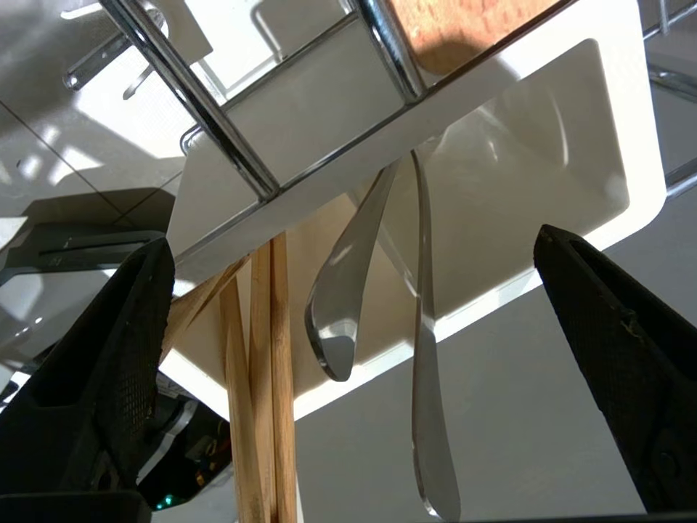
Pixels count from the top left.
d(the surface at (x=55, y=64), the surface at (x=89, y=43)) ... 5.1cm
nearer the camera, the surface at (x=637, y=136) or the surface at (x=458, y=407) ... the surface at (x=637, y=136)
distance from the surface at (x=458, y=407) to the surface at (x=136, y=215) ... 53.7cm
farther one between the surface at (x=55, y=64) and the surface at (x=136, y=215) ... the surface at (x=136, y=215)
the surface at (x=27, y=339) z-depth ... 50.5cm
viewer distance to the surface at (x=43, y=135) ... 62.4cm
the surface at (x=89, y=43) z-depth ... 58.6cm
